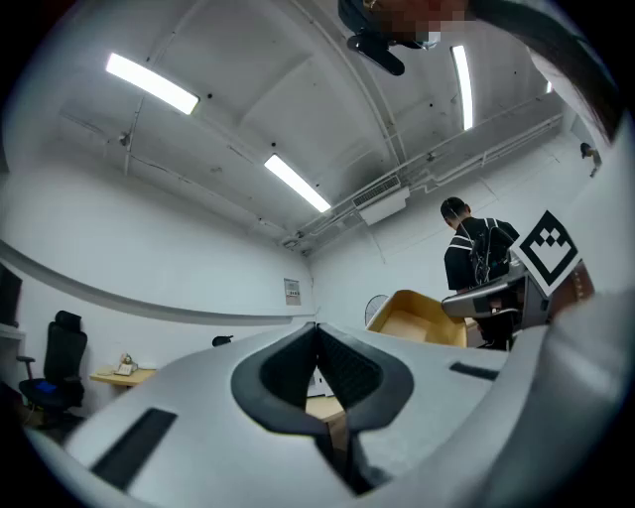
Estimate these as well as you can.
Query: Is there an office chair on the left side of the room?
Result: Yes, a dark office chair stands on the left.
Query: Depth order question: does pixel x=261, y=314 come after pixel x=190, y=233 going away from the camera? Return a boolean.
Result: true
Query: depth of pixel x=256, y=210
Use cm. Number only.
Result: 255
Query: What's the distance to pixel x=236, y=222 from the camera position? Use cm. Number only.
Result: 262
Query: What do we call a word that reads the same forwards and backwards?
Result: A word that reads the same in both directions is called a palindrome.
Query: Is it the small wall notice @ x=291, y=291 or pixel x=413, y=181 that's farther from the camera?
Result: small wall notice @ x=291, y=291
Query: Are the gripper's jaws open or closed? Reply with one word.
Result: Open
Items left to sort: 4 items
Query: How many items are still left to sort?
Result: 4 items
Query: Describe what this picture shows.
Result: A fisheye view past a grey gripper shows a white-walled room with strip lights on the ceiling, a yellowish open bin, and a person in dark clothing standing on the right.
